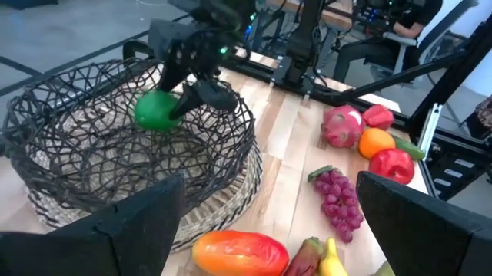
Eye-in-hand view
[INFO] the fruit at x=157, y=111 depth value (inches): 14.8
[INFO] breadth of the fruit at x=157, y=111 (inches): 2.2
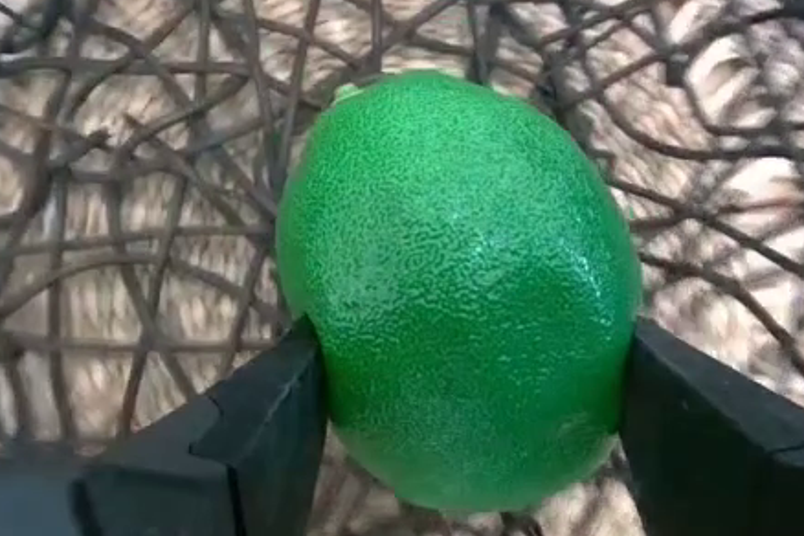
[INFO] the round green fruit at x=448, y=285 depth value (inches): 3.5
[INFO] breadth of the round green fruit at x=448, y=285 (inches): 2.2
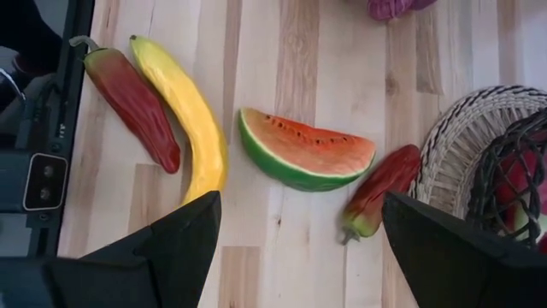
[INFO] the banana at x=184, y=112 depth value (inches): 9.7
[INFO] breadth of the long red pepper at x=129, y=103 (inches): 1.4
